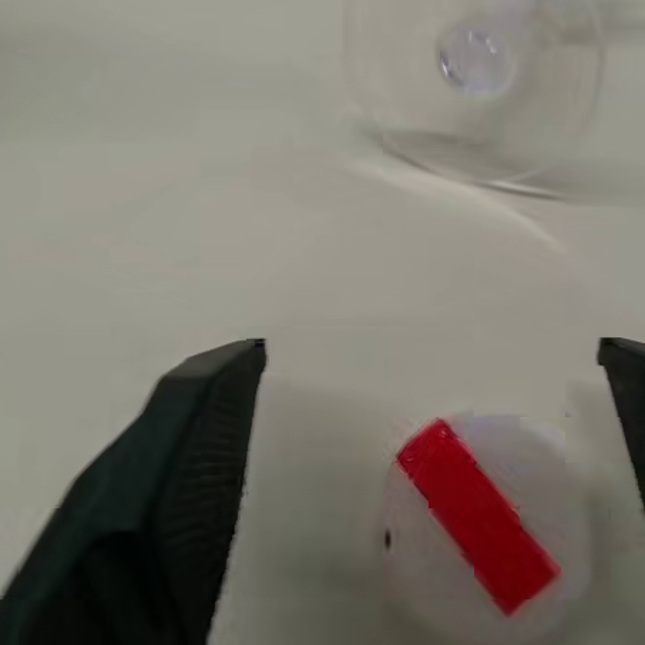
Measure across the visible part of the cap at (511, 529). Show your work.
Real size ≈ 3.6 cm
Endpoints: (383, 529), (588, 529)
Size in pixels = 588 - 383 = 205 px
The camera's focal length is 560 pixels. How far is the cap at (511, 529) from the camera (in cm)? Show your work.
Distance from the camera = focal length × real size / size in pixels = 560 × 3.6 / 205 = 9.8 cm
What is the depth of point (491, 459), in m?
0.10
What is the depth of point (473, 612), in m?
0.09
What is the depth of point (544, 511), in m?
0.10
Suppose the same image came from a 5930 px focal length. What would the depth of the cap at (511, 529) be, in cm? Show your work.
Distance from the camera = focal length × real size / size in pixels = 5930 × 3.6 / 205 = 104.1 cm
